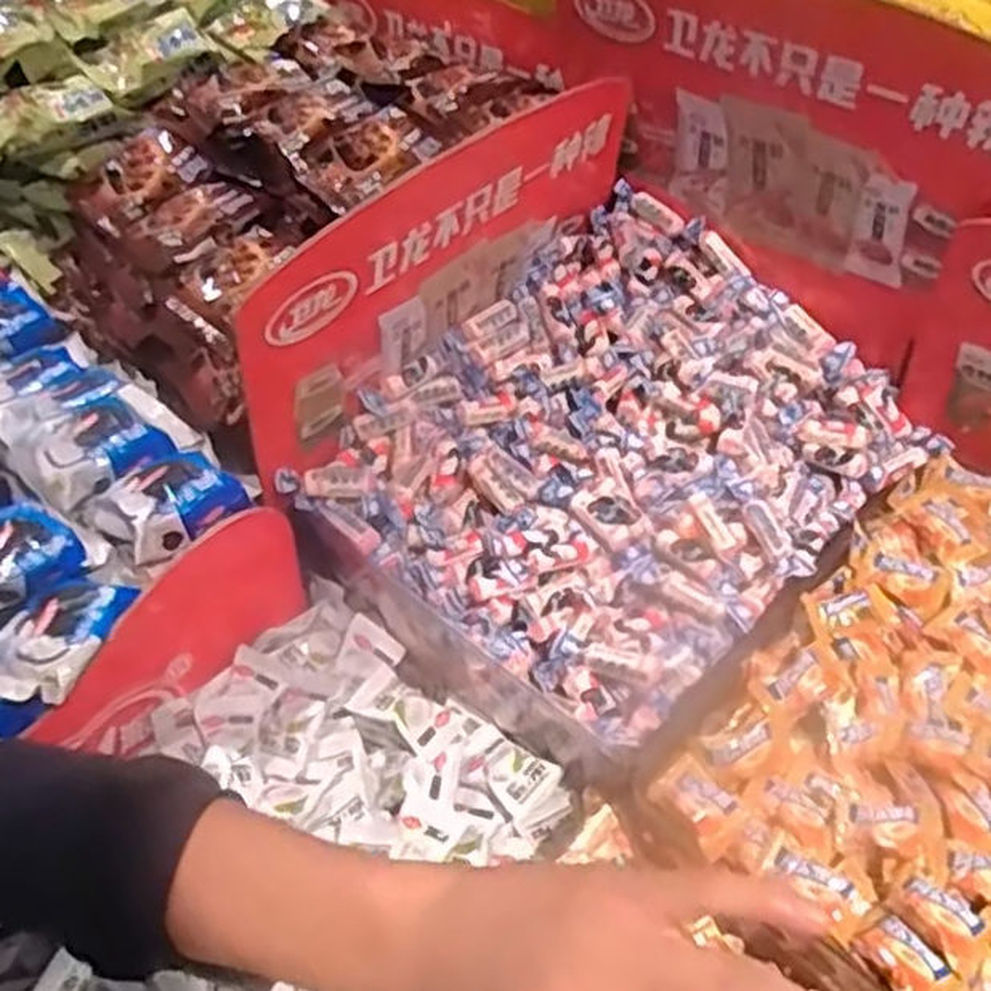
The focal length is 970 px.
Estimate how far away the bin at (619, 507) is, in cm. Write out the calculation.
Edges: (419, 653), (786, 294)
Real size ≈ 29.4 cm
Apparent size = √((786 − 419)² + (653 − 294)²) = 513 px
Depth = focal length × real size / apparent size = 970 × 29.4 / 513 = 55.6 cm
